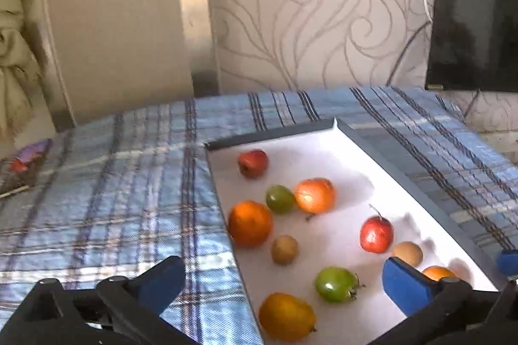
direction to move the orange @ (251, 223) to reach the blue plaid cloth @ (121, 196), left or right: left
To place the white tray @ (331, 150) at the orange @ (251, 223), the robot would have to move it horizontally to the left in the image.
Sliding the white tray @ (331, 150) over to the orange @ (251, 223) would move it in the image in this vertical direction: down.
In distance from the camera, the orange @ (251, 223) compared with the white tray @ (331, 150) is closer.
